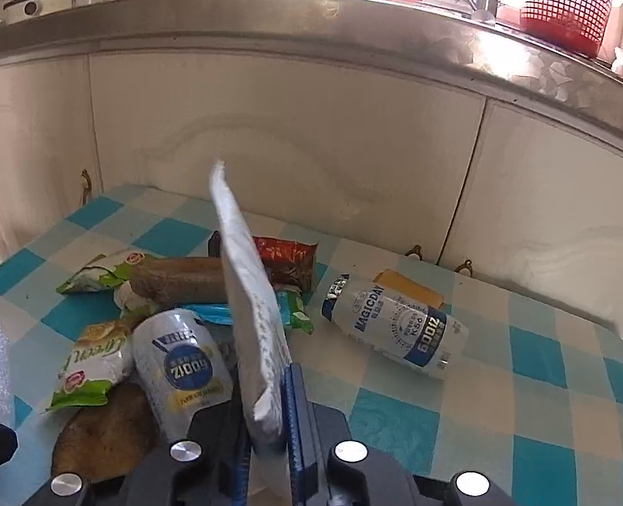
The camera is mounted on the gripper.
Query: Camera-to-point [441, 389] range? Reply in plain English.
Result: From the viewpoint of this photo, point [441, 389] is 0.238 m away.
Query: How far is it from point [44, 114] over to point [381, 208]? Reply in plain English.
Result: A string stretched from point [44, 114] to point [381, 208] would measure 0.434 m.
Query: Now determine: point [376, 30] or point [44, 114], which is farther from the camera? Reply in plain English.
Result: Between point [376, 30] and point [44, 114], the more distant from the lens is point [44, 114].
